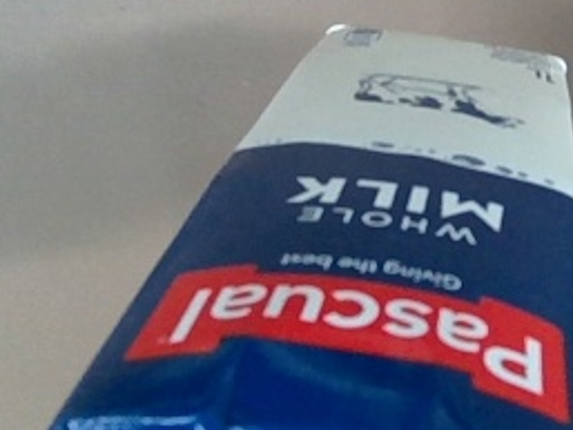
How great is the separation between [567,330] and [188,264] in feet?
0.171

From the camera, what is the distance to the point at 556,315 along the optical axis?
113mm

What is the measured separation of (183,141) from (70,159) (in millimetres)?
62

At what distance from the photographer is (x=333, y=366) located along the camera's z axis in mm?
102

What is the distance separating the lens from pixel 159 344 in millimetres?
108

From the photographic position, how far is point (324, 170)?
0.469 feet

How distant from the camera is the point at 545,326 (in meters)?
0.111

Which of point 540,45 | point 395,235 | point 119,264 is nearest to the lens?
point 395,235

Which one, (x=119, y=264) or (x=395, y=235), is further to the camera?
(x=119, y=264)

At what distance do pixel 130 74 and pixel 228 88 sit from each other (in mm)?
50

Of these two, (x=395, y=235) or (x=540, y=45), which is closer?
(x=395, y=235)

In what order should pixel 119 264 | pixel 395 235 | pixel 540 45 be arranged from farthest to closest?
pixel 119 264
pixel 540 45
pixel 395 235

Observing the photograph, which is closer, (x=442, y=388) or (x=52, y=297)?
(x=442, y=388)

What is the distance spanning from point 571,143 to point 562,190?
0.79 inches

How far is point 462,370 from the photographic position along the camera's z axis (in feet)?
0.334

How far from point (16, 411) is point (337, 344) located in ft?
1.578

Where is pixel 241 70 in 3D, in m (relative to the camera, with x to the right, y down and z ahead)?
(-0.022, -0.074, 0.443)

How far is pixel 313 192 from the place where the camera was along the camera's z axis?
13.7 centimetres

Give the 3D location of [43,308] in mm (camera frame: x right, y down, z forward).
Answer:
(-134, 51, 516)

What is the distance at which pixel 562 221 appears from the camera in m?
0.134

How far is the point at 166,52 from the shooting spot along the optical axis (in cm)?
44.6

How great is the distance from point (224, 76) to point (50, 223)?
130mm

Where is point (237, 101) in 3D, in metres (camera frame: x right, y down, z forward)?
(-0.024, -0.059, 0.450)
